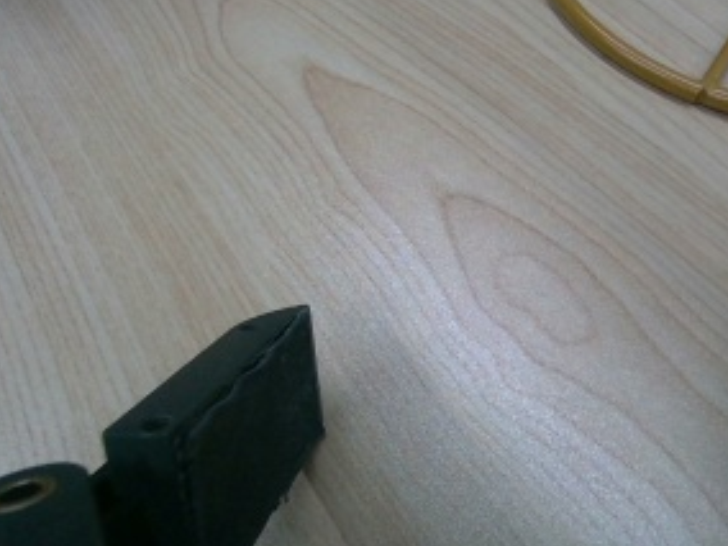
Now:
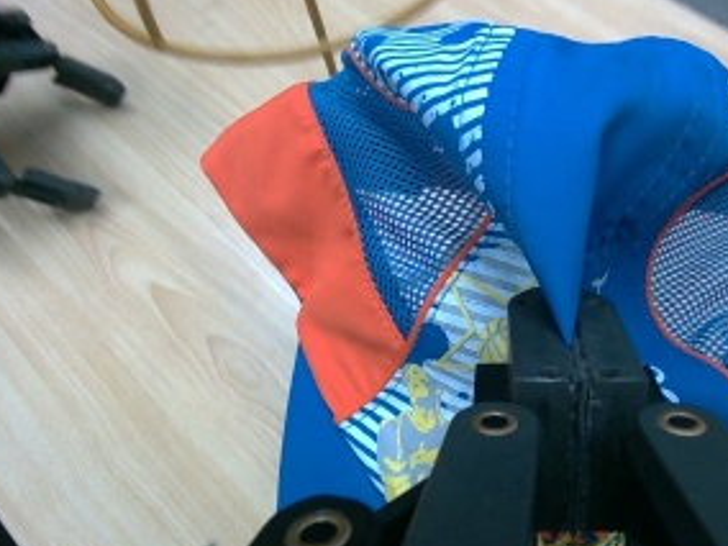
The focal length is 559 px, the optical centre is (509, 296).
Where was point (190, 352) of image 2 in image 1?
[396, 226]
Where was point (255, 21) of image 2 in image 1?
out of view
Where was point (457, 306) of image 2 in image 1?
out of view
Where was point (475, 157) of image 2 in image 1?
out of view
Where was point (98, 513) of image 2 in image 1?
out of view
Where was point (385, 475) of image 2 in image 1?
out of view
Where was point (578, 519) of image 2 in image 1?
out of view
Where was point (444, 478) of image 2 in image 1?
on the gripper
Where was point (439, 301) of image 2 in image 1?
out of view
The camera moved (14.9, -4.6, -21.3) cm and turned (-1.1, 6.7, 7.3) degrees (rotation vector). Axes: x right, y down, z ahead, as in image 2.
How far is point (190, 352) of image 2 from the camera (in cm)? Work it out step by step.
Match in image 1: (396, 226)
Lens distortion: small
With the camera's turn undone = (396, 226) rotated by (1.1, -6.7, -7.3) degrees = (317, 232)
Parallax in x = 317 - 190 = 127 px
Pixels from centre = 317 - 509 = -192 px
Depth = (focal length * move right - pixels from centre * move ahead) / parallax = (559 * 14.9 - (-192) * (-21.3)) / 127 = (8329.1 - 4089.6) / 127 = 4239.5 / 127 = 33.4 cm
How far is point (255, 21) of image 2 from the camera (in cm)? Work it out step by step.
Match in image 1: out of view, so can't triangulate
Depth: about 46.4 cm
